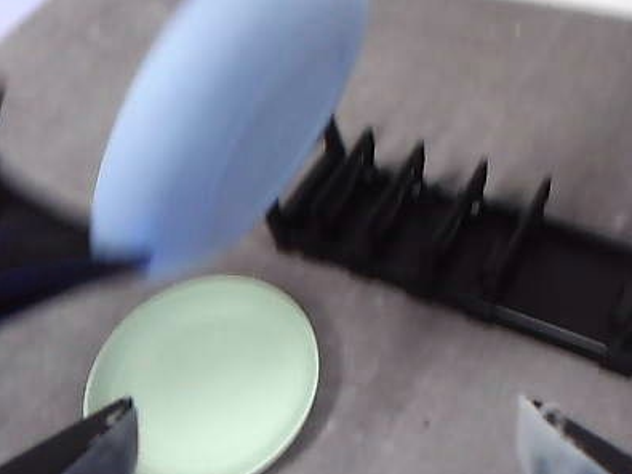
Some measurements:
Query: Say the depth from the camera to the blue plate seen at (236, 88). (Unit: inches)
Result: It's about 13.8 in away.
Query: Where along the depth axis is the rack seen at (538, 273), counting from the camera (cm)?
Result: Around 60.6 cm.
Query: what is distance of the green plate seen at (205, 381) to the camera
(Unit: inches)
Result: About 24.2 in.
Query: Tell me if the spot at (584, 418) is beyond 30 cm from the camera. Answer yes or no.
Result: Yes.
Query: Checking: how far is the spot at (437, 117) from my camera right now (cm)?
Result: It's 75.2 cm away.
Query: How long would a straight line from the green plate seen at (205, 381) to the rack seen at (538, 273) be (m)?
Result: Roughly 0.299 m.
